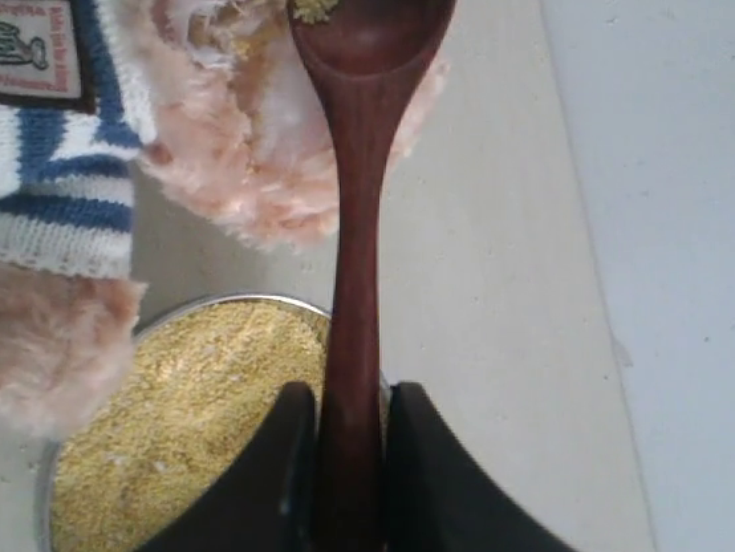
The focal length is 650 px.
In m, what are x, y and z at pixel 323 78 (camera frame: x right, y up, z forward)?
(-0.009, 0.040, 0.133)

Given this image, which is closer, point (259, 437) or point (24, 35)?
point (259, 437)

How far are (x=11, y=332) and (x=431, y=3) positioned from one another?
122 mm

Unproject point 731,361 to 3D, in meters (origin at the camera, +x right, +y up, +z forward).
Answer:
(0.222, -0.052, 0.409)

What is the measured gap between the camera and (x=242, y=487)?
82mm

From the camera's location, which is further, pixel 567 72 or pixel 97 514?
pixel 567 72

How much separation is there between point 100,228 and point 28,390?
45mm

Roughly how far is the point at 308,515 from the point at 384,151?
2.67 inches

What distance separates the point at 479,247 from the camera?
40.3cm

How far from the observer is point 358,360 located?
0.347 feet

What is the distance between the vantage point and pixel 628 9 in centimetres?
40.2

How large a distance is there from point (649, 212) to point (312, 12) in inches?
13.70

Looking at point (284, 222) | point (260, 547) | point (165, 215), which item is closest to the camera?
point (260, 547)

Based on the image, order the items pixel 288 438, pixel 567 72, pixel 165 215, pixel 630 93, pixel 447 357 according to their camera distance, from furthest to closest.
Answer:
pixel 567 72
pixel 630 93
pixel 447 357
pixel 165 215
pixel 288 438

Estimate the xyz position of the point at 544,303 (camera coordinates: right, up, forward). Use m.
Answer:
(0.116, -0.018, 0.434)

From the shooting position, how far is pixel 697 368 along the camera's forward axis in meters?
0.428

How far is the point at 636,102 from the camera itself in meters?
0.413

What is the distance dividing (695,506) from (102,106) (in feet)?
1.496

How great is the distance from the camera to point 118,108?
163 millimetres

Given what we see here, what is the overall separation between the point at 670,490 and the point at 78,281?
0.437 meters

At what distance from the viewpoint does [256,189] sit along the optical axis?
0.653 ft

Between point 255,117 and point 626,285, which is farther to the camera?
point 626,285

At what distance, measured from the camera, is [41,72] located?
152 millimetres
